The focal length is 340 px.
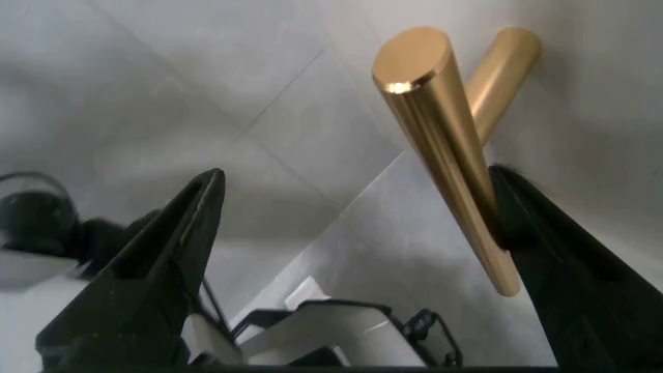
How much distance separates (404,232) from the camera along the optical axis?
0.811 m

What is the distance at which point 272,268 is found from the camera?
0.938 meters

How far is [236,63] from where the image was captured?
56.7 cm

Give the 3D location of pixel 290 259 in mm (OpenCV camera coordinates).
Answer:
(-107, 205, 937)

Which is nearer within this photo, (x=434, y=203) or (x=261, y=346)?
(x=261, y=346)

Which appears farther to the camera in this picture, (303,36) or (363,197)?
(363,197)

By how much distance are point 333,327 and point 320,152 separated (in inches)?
14.35

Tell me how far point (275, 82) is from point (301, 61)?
0.061 m

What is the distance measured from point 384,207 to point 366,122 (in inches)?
9.27

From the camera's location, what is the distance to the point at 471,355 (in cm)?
63.2

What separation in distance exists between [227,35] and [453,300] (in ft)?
2.131

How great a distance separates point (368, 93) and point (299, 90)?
13.6 cm

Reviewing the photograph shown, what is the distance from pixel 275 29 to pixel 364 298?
1.934ft

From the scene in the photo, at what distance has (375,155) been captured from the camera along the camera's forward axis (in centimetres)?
82.6

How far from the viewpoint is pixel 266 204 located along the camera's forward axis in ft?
2.564

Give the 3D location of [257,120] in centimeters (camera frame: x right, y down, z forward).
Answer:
(-13.7, -12.4, 64.6)

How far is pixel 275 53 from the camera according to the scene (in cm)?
58.0

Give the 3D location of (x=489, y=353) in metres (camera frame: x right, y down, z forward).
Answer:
(0.296, 0.311, 0.620)

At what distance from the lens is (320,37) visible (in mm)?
591

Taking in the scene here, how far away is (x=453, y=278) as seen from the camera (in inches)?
28.00

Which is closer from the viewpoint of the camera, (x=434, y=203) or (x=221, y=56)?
(x=221, y=56)
